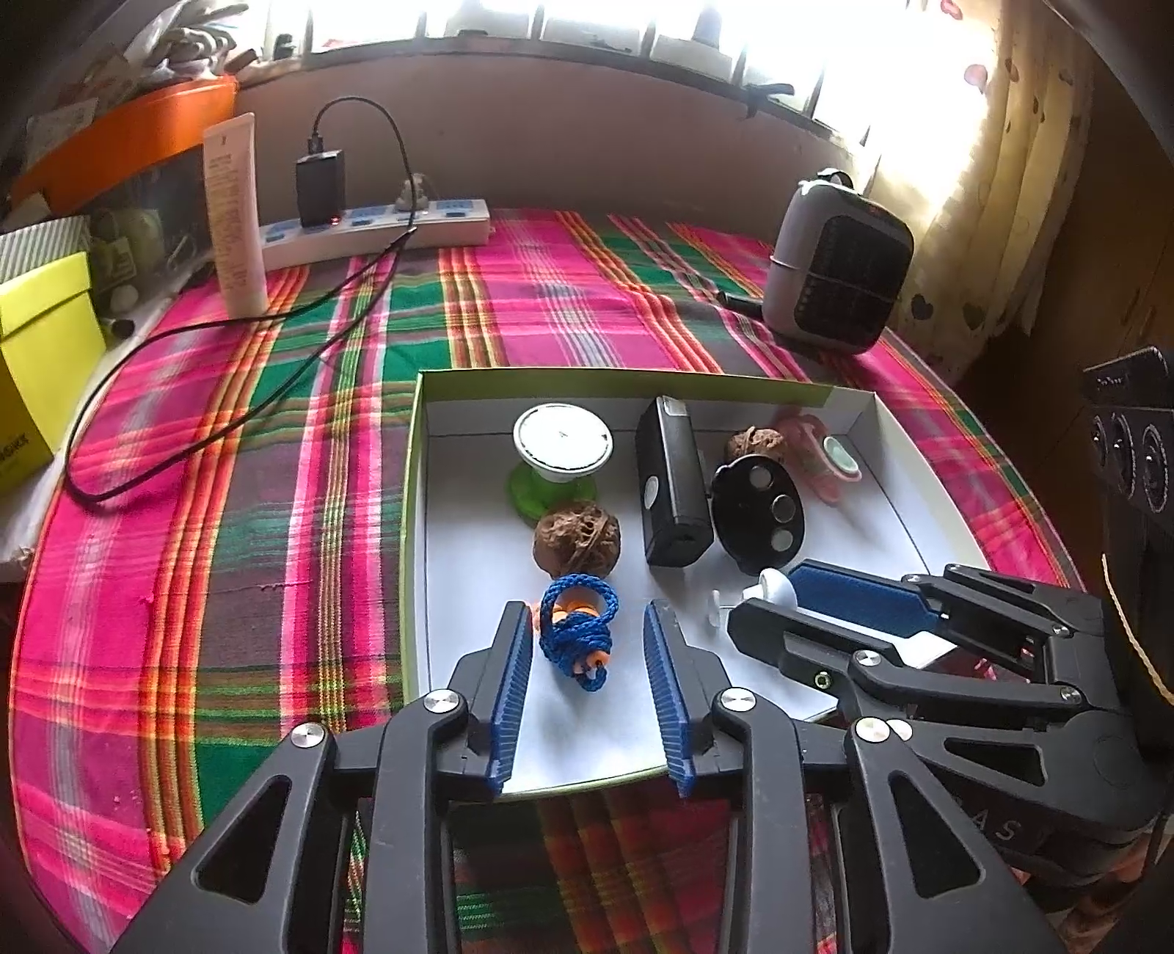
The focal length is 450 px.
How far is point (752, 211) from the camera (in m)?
0.544
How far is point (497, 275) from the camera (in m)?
0.299
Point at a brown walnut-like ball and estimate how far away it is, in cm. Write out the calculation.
Position in the image: (577, 538)
Edge pixels: (534, 540), (620, 538)
Size in the image = √((620 - 534)² + (540 - 538)²) = 86 px
Physical size ≈ 2.8 cm
Depth = focal length · physical size / size in the image = 450 · 2.8 / 86 = 14.7 cm
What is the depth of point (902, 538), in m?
0.198
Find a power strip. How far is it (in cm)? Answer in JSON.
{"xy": [450, 223], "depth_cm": 31.3}
